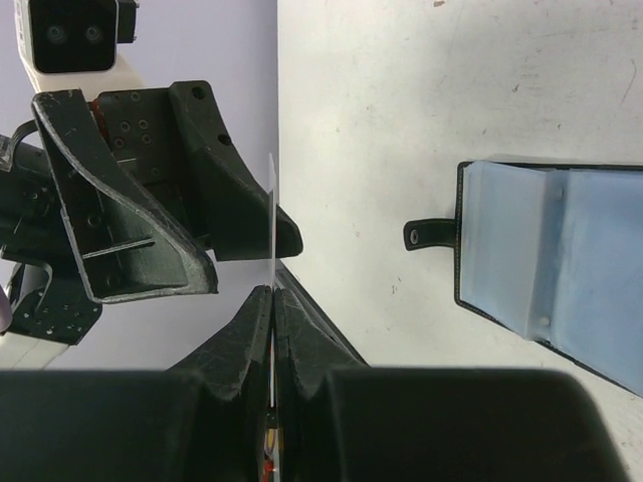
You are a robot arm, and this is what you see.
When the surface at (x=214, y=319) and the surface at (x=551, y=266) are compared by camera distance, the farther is the surface at (x=214, y=319).
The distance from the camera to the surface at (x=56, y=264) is 28.0cm.
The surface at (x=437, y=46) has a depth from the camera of 32.5cm.
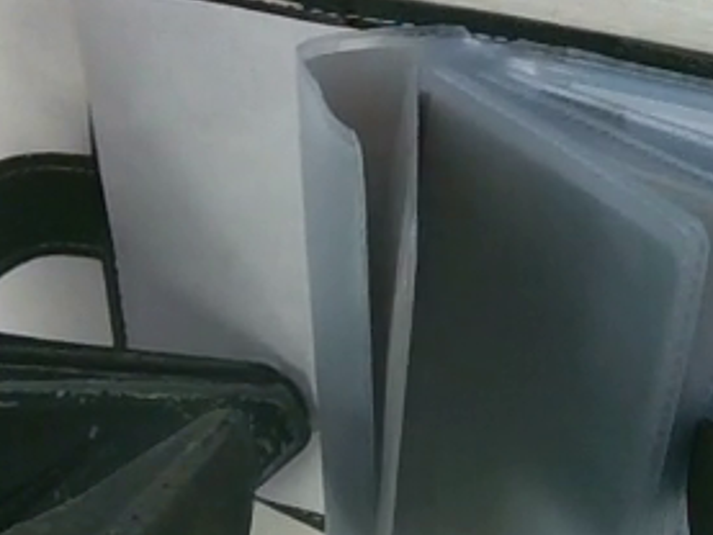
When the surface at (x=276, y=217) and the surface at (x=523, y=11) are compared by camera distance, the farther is the surface at (x=276, y=217).
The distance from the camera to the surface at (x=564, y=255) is 13.9cm.
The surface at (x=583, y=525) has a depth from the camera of 14.9cm.
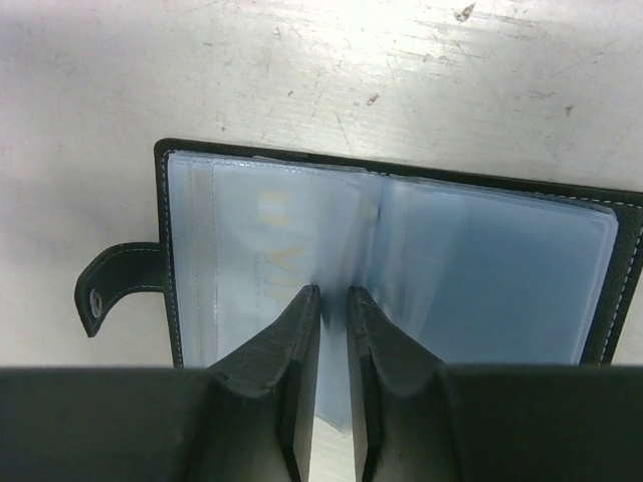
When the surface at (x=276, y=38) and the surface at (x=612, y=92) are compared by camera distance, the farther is the surface at (x=276, y=38).
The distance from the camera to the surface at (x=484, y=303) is 13.5cm.
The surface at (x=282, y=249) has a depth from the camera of 15.2cm.
